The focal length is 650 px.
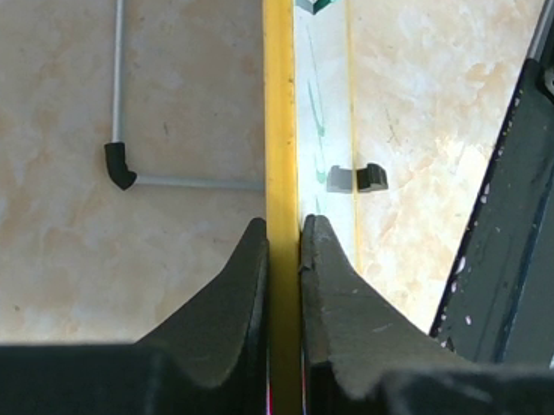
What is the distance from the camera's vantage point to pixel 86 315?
0.337m

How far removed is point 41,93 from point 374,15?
248 millimetres

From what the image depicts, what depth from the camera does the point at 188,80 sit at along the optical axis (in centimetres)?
38.1

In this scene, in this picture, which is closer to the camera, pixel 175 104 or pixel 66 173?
pixel 66 173

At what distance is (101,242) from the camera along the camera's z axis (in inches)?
13.55

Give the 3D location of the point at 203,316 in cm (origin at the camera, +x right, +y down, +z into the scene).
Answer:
(-1.1, 1.6, 9.9)

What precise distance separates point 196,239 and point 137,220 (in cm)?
3.6

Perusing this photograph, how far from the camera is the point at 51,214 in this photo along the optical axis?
1.092ft

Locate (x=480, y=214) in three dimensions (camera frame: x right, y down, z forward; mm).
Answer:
(157, 5, 499)

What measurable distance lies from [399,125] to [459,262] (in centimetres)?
11.1

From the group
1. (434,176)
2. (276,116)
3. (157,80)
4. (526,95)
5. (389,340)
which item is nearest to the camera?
(389,340)

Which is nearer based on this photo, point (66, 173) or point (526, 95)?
point (66, 173)

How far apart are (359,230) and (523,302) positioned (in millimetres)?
170

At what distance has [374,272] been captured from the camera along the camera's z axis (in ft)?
1.442

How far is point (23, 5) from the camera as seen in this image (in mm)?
334

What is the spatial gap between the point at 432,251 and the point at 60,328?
10.32 inches

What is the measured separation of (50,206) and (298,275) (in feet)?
0.799

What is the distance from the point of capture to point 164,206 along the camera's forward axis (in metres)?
0.365

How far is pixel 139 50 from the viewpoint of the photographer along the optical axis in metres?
0.366

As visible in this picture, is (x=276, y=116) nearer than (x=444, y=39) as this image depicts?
Yes

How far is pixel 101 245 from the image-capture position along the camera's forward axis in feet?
1.129

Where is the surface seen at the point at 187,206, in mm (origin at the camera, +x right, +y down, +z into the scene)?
(-51, -1, 372)

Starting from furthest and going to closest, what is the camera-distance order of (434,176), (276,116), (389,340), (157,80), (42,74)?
(434,176), (157,80), (42,74), (276,116), (389,340)
